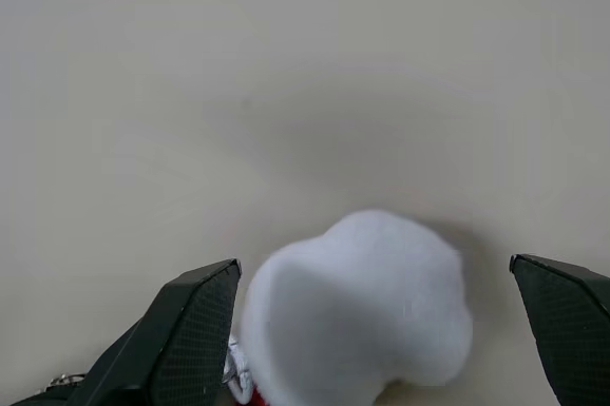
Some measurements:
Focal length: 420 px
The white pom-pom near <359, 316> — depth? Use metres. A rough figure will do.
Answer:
0.11 m or so.
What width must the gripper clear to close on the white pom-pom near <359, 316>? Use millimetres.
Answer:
Around 44 mm, I'd say.
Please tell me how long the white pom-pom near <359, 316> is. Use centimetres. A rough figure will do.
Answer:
I'd put the white pom-pom near <359, 316> at 6 cm.
